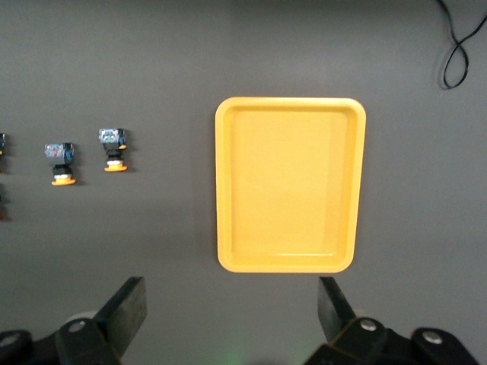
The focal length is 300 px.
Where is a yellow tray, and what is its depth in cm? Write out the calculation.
Location: (289, 187)
Opposite edges: (287, 272), (290, 97)
Apparent size = √((290 − 287)² + (272 − 97)²) = 175 px
True size ≈ 33.6 cm
Depth = focal length × true size / apparent size = 300 × 33.6 / 175 = 57.6 cm
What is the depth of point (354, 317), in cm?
11.5
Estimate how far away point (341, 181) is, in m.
0.568
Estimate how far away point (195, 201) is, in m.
0.583
